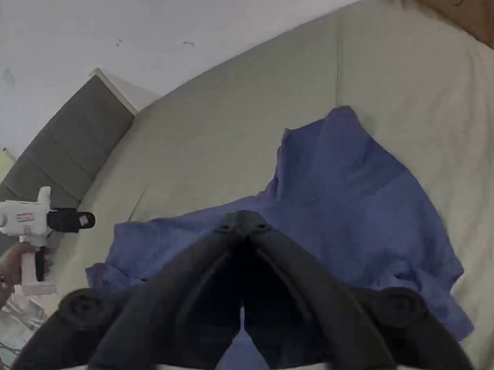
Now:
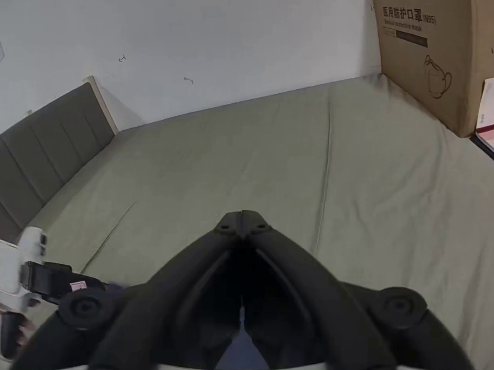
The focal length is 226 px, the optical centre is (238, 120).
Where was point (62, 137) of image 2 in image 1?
[82, 135]
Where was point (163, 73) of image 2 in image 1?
[161, 43]
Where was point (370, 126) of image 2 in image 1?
[386, 49]
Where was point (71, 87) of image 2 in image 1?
[80, 85]
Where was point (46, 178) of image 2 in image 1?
[76, 178]
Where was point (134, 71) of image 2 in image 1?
[133, 50]
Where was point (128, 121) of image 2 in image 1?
[144, 99]
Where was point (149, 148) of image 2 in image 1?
[163, 122]
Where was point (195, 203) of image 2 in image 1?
[204, 171]
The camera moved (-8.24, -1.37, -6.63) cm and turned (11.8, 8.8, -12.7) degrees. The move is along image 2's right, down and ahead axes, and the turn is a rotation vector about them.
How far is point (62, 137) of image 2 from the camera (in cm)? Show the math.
Same point in image 1: (82, 135)
Lens distortion: too large to triangulate
Depth ~ 88.2 cm
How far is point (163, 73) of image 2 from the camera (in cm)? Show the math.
Same point in image 1: (161, 43)
Lens distortion: too large to triangulate
Depth ~ 110.5 cm
